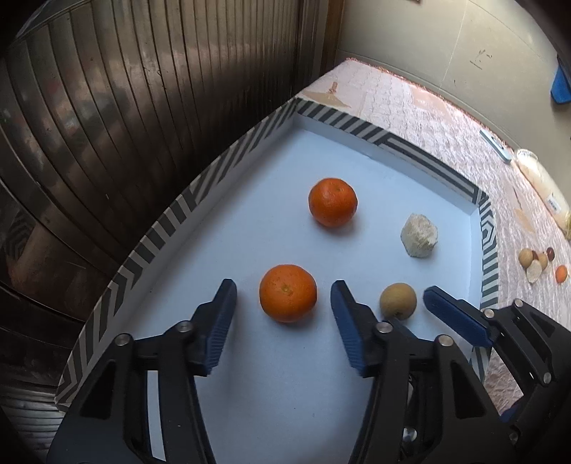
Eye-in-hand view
Rotate the picture 270 degrees clockwise. Does the brown round fruit located at column 399, row 297 end up above or below the orange located at column 288, row 289?
=> above
Sweeping your gaze from the left side of the picture, which of the brown round fruit located at column 399, row 297 or the orange located at column 288, row 289 would you notice earlier?
=> the orange
